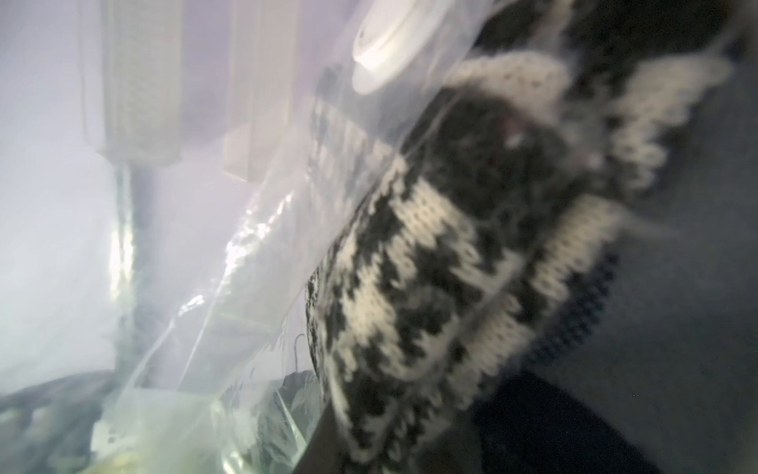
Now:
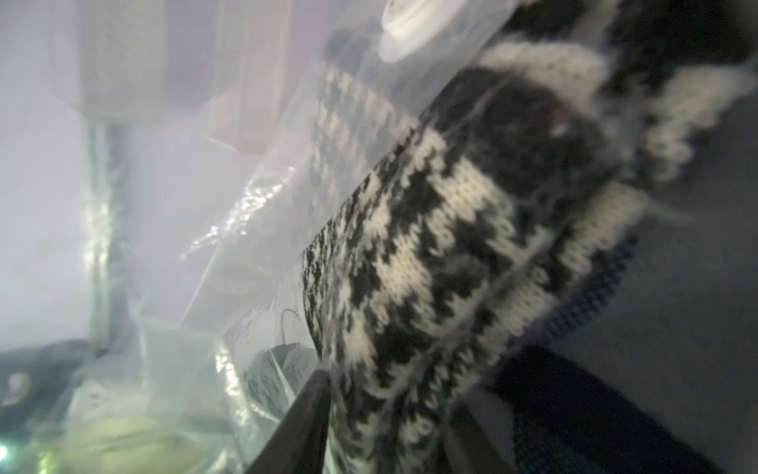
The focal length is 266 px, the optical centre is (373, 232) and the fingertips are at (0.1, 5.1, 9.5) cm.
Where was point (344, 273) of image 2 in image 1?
[321, 312]
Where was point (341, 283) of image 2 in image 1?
[320, 323]
